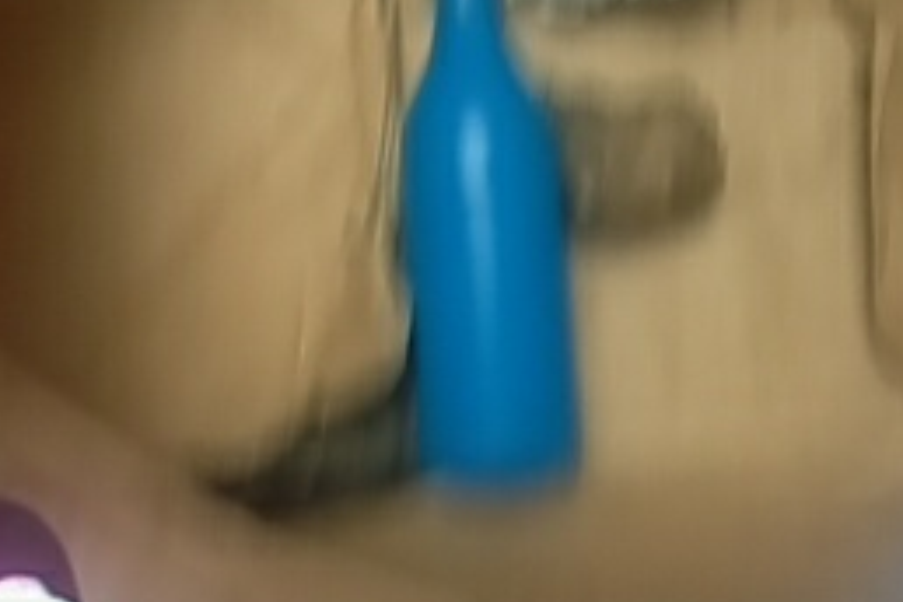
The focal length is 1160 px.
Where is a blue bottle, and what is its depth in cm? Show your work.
Position in the image: (488, 250)
Edge pixels: (404, 206), (565, 198)
Span in the image = √((565 - 404)² + (206 - 198)²) = 161 px
True span ≈ 3.1 cm
Distance = focal length × true span / span in the image = 1160 × 3.1 / 161 = 22.3 cm
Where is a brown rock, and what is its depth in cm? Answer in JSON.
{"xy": [638, 162], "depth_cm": 22.0}
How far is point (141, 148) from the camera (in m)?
0.24
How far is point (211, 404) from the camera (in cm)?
23.8
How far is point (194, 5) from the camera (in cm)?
24.4
